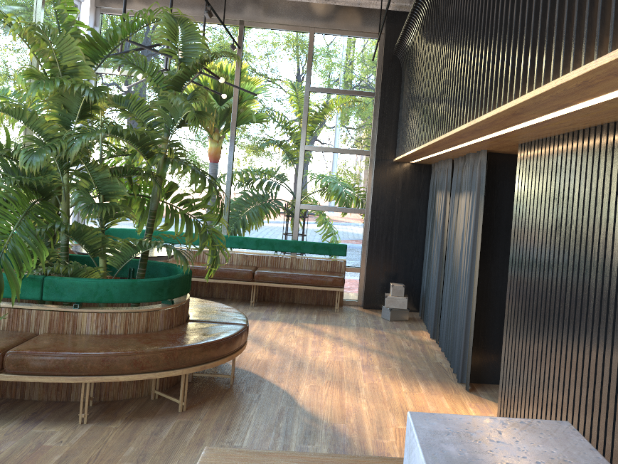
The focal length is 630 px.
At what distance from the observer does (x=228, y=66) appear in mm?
8716

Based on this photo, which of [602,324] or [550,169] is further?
[550,169]

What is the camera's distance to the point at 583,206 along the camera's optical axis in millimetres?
3143

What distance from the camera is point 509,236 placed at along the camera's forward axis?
5414 mm

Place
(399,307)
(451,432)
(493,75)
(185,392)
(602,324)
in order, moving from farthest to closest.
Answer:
(399,307)
(185,392)
(493,75)
(602,324)
(451,432)

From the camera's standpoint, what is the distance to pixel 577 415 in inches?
121

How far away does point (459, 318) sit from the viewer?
573cm

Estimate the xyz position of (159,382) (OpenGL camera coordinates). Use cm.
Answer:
(-109, -110, -487)

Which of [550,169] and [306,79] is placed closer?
[550,169]

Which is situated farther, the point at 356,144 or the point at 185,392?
the point at 356,144

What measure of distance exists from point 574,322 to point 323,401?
2.25 m

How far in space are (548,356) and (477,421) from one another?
102 inches

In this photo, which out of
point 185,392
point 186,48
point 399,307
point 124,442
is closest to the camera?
point 124,442

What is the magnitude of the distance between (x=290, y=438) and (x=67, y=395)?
5.28 feet

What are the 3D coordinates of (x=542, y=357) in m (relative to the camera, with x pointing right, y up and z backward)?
(1.36, -0.73, -3.62)

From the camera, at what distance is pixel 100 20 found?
28.6 ft

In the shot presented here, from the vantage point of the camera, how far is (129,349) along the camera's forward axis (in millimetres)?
4255

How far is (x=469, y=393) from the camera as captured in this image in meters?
5.24

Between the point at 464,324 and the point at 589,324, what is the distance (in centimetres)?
248

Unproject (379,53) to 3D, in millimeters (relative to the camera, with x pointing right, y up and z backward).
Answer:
(963, 2463, -8545)

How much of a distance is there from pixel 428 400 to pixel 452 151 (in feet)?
7.15

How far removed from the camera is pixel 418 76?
6.49 m

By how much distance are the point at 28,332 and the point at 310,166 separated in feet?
16.1
